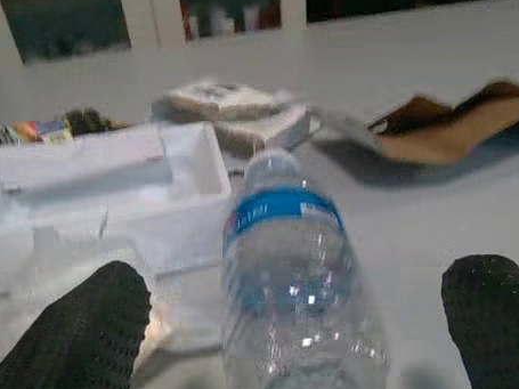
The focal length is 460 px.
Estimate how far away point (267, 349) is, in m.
0.126
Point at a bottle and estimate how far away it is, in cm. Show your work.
Position in the image: (294, 307)
Edge pixels: (226, 302), (370, 302)
Size in pixels = 370 - 226 = 144 px
Actual size ≈ 4.6 cm
Distance from the camera = focal length · actual size / size in pixels = 460 · 4.6 / 144 = 14.7 cm
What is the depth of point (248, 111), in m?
0.329
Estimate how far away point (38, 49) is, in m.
1.029
